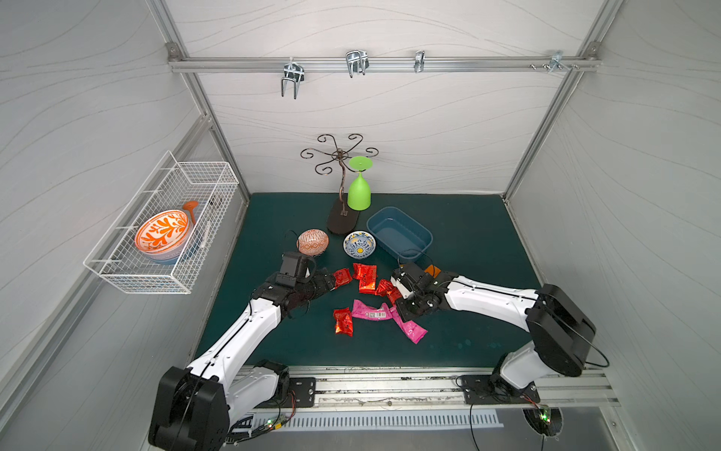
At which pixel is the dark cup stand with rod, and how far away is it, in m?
(342, 220), 1.138 m
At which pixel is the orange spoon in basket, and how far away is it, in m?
(190, 205), 0.763 m
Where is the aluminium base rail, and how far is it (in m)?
(346, 389), 0.765 m
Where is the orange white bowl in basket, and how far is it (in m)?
(160, 237), 0.650 m
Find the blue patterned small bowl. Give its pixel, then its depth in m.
(357, 244), 1.066 m
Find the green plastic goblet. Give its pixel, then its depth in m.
(358, 196), 0.926 m
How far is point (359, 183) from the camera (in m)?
0.907
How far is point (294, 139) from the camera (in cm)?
105.6
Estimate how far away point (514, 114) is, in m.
0.984
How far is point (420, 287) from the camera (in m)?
0.683
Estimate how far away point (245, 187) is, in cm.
121.5
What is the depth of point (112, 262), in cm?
57.2
